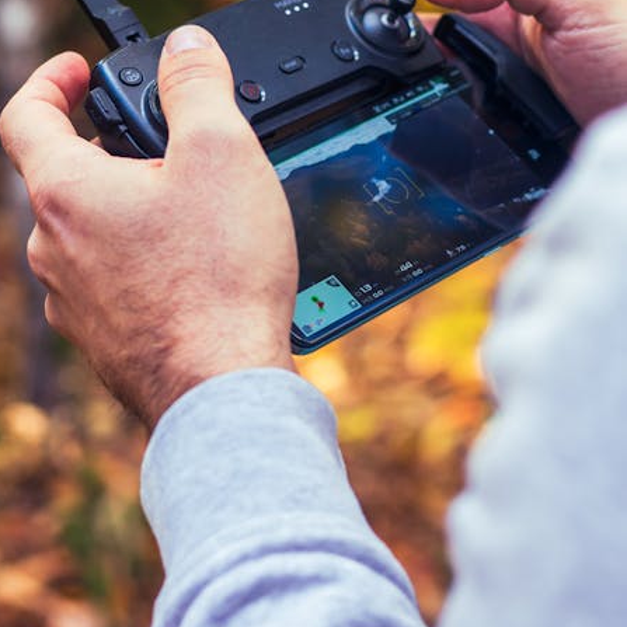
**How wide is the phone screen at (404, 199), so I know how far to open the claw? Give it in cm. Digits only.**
6

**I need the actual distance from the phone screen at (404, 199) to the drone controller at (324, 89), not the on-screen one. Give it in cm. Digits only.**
5

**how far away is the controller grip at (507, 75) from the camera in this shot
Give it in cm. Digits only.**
65

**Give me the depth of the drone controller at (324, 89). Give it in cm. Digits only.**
62

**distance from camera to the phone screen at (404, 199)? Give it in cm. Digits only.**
60

